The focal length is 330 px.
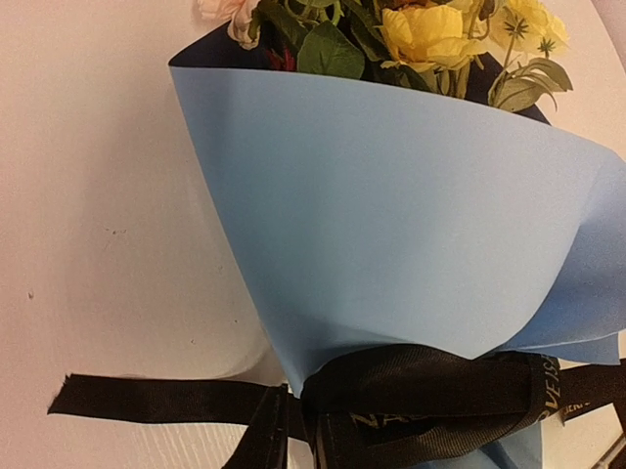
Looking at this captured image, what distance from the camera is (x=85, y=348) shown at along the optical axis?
0.14 meters

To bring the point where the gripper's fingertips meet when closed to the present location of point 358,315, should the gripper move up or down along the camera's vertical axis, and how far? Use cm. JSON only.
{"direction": "up", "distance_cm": 2.8}

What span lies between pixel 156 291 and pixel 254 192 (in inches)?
4.06

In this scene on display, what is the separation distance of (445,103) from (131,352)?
0.17 metres

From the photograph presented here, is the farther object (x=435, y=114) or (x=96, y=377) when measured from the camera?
(x=96, y=377)

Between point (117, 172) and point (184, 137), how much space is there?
0.133ft

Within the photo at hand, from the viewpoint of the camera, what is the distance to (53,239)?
14.2 centimetres

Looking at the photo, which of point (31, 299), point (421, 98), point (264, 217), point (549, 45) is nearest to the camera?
point (421, 98)

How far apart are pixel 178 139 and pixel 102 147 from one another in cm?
4.4

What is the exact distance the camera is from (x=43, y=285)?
0.453ft

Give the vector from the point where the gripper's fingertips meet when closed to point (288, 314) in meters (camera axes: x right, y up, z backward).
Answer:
(-0.005, 0.026, -0.003)

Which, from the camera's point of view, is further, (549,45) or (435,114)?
(549,45)

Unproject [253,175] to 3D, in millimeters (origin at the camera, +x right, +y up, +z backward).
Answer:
(-12, 13, -80)

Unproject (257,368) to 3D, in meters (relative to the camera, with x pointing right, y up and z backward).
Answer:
(-0.024, -0.073, -0.162)

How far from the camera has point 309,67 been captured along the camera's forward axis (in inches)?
5.64

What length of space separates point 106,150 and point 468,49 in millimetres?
202

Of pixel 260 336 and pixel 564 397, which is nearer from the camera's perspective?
pixel 564 397

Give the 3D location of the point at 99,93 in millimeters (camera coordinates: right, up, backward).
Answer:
(-118, 78, -156)

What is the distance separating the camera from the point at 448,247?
0.248ft

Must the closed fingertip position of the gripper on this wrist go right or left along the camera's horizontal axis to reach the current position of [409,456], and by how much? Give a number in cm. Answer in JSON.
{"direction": "right", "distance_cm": 3.9}

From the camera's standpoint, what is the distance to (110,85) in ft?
0.52

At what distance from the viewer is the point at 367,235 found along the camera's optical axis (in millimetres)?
79

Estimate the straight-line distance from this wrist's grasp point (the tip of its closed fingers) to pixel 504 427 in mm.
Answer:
81

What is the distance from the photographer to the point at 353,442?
62mm

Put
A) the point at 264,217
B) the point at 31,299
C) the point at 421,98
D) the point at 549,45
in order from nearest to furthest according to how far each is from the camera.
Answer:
1. the point at 421,98
2. the point at 264,217
3. the point at 31,299
4. the point at 549,45

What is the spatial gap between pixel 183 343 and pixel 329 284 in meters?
0.10

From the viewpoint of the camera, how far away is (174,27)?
0.17 meters
